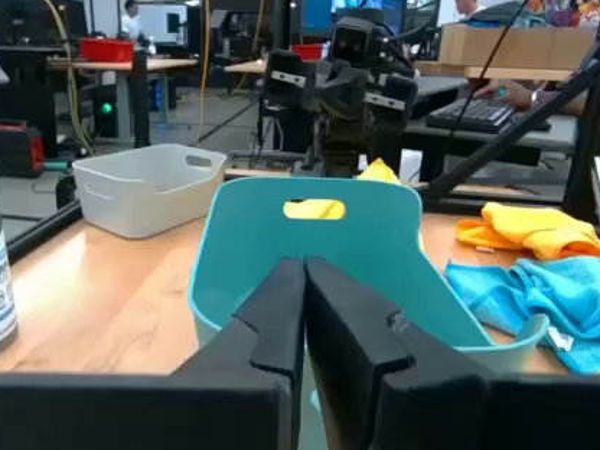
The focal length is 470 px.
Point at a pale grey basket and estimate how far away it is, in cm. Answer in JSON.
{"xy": [146, 186], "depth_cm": 60.3}
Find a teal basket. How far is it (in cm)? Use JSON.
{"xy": [367, 241], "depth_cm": 47.1}
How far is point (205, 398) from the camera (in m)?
0.035
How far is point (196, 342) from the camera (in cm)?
41.2
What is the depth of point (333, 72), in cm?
56.8
